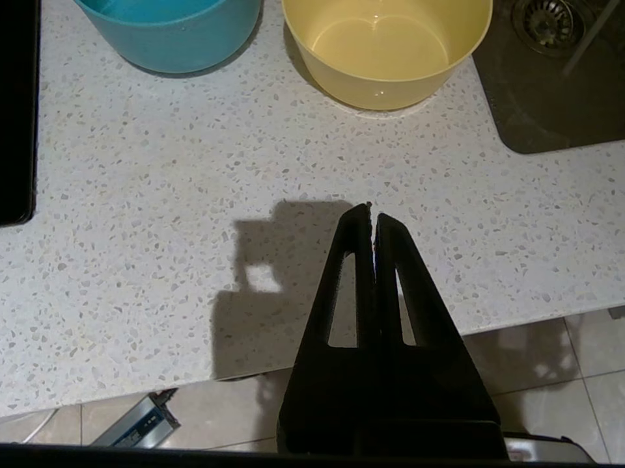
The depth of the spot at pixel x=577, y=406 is 0.94 m.
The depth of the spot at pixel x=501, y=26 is 0.30 m.
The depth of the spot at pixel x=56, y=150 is 0.28 m.
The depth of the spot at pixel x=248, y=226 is 0.26 m.
